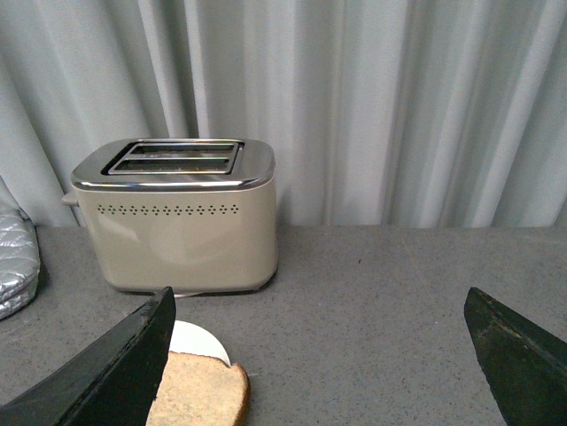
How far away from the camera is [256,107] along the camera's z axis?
60.8 centimetres

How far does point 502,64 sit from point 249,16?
0.40 metres

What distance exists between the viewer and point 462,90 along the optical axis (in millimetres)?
540

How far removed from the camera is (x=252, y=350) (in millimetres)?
422

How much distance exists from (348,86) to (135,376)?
0.57 m

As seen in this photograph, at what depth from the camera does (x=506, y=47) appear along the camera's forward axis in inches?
20.62

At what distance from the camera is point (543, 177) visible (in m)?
0.63

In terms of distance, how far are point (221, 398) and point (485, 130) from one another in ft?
1.89

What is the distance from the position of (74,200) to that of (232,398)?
0.32 m

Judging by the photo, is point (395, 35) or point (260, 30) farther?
point (260, 30)

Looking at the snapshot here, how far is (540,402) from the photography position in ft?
0.24

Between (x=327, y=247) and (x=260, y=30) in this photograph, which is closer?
(x=260, y=30)

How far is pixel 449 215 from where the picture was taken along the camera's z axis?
26.89 inches

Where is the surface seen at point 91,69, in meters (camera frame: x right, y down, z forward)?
(-0.285, -0.219, 0.518)

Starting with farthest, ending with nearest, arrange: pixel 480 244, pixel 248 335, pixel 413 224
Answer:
pixel 413 224, pixel 480 244, pixel 248 335

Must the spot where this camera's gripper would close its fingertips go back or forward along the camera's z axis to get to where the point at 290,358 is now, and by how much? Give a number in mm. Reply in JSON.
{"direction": "forward", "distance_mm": 310}

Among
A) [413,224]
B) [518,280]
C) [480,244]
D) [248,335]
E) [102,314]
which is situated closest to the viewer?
[248,335]

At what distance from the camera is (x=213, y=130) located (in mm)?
599

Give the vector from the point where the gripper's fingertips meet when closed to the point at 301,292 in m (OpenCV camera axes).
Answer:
(0.017, 0.085, 0.407)

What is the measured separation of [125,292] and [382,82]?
0.49 meters

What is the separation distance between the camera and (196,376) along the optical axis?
0.36 meters

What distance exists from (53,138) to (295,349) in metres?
0.54

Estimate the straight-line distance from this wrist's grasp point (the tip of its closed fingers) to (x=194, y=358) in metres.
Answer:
0.33

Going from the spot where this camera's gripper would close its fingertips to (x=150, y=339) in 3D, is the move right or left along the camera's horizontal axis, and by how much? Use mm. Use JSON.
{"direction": "left", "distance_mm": 39}

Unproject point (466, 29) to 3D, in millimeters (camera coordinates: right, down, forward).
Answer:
(258, -265, 495)

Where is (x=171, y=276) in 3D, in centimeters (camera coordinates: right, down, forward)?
(-15.2, 7.9, 47.4)

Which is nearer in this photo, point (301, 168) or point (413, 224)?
point (301, 168)
